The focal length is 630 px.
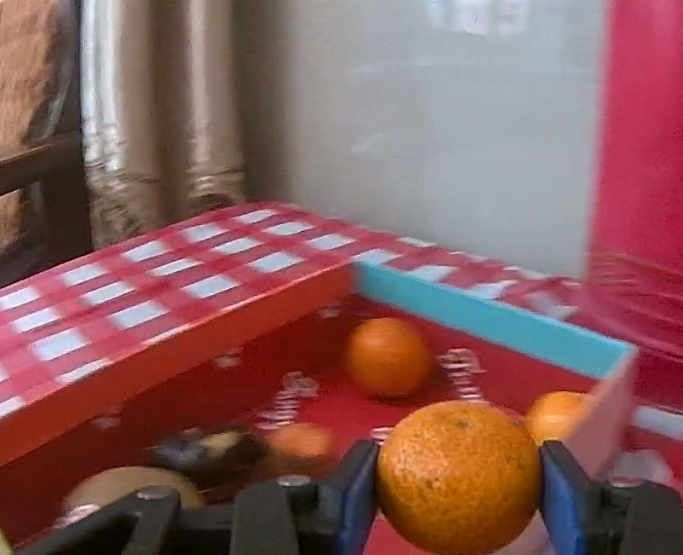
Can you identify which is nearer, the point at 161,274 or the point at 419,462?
the point at 419,462

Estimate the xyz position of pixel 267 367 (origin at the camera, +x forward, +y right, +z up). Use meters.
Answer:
(0.322, -0.038, -0.045)

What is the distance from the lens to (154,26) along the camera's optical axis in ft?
2.131

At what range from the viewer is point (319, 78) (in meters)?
0.641

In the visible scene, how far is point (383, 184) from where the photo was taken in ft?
2.013

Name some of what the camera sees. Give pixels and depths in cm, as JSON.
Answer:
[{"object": "orange", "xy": [457, 476], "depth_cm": 10.6}, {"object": "box", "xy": [153, 361], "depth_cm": 27.2}]

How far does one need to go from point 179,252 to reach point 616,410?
0.398 meters

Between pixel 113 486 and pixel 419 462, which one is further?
pixel 113 486

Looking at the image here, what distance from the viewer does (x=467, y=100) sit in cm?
51.8

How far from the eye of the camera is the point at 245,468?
9.45 inches

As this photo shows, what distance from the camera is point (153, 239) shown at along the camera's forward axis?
0.575 m

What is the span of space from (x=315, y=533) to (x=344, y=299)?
264 mm

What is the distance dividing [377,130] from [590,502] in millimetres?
541

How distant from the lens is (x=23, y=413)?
227 mm

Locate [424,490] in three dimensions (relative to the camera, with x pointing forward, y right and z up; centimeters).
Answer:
(10.6, 1.4, -3.7)

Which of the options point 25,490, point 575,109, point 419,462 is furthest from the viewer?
point 575,109

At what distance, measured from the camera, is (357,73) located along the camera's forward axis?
60.1 centimetres

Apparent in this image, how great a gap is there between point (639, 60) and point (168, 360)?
10.17 inches
